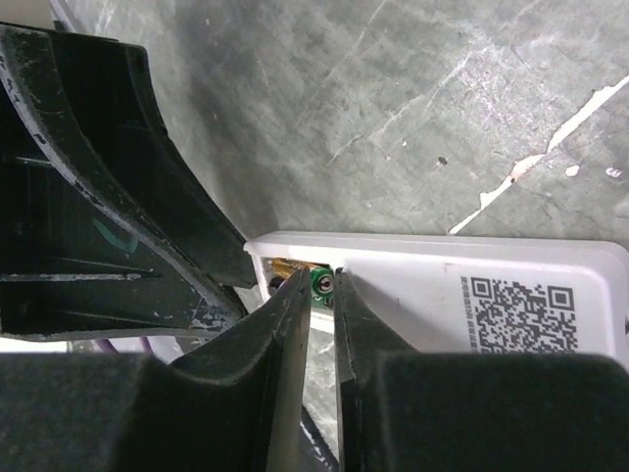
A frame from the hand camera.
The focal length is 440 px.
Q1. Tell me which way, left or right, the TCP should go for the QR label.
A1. right

